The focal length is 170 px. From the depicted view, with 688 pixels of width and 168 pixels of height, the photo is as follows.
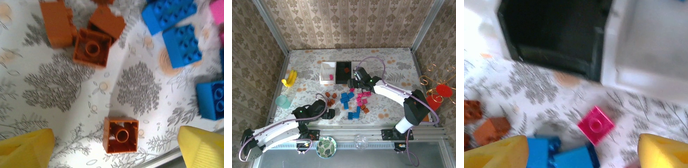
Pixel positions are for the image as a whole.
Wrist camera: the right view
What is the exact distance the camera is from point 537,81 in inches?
9.55

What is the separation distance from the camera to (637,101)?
0.201 metres

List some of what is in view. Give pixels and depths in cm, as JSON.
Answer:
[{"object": "black tray", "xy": [557, 17], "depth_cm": 24.4}, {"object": "pink brick", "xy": [596, 124], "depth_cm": 18.9}]

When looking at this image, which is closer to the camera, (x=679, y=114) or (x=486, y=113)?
(x=679, y=114)

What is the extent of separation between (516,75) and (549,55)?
0.085m

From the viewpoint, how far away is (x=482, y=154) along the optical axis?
0.073 m

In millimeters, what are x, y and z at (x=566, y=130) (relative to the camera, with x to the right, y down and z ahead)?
(-12, 59, 220)

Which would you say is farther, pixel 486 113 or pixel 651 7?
pixel 486 113

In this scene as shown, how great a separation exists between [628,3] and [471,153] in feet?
0.513

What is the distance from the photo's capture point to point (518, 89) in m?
0.249

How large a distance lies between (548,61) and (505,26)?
60mm

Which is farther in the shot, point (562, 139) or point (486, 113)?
point (486, 113)

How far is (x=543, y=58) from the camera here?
20.2 centimetres

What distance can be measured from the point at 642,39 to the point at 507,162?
195 millimetres

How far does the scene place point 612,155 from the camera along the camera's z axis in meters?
0.200

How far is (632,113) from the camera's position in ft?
0.657

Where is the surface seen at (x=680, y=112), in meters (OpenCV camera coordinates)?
(0.116, 0.032, 0.186)

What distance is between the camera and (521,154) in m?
0.087
